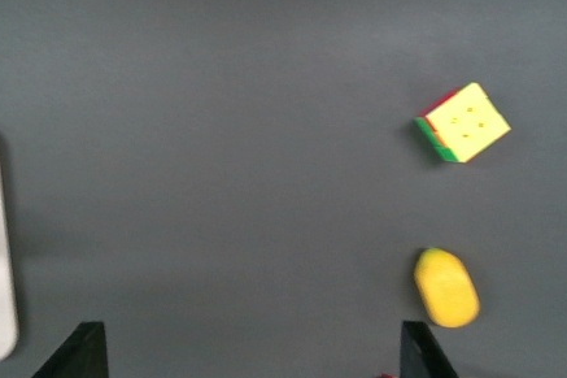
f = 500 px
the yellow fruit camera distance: 45.1 cm
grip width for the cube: 6.3 cm
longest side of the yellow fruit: 7.5 cm
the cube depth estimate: 44.8 cm
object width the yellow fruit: 4.9 cm
